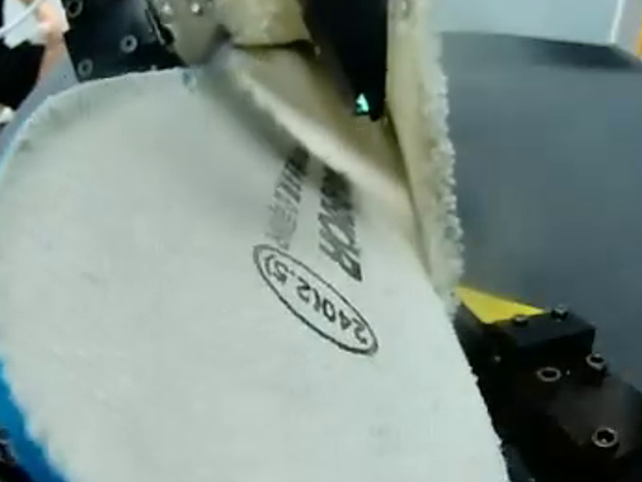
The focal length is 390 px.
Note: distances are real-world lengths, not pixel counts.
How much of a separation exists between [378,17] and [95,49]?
0.228ft

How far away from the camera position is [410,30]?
0.084 meters

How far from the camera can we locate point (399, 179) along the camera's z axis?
0.305ft

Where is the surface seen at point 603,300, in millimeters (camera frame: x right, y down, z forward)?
(113, 31, 130)

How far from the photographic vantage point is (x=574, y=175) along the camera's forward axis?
184mm

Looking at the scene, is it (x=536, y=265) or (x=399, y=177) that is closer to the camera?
(x=399, y=177)

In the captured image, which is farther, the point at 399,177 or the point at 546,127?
the point at 546,127

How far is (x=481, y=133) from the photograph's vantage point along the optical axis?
210 millimetres

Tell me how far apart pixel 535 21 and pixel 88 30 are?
43.8cm

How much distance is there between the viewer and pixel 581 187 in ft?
0.582

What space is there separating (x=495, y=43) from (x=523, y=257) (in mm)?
278

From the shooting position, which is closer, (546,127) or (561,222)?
(561,222)

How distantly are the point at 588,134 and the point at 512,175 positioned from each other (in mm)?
93

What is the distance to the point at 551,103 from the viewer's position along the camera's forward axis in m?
0.242

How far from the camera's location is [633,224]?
157mm

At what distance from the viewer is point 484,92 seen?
247 mm

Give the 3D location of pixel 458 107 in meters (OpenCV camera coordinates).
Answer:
(0.089, -0.082, 0.231)
